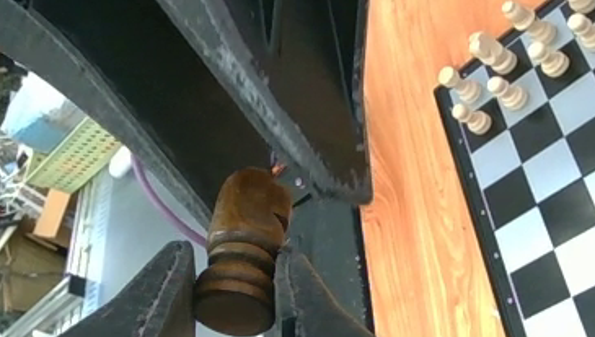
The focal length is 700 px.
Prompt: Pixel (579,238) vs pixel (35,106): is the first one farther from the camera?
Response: no

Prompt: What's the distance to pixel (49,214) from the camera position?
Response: 308.7 cm

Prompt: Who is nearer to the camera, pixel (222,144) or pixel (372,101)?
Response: pixel (222,144)

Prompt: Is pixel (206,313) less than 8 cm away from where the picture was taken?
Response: no

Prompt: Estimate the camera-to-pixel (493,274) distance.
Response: 43.7 cm

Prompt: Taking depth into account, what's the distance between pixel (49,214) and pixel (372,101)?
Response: 274.0 cm

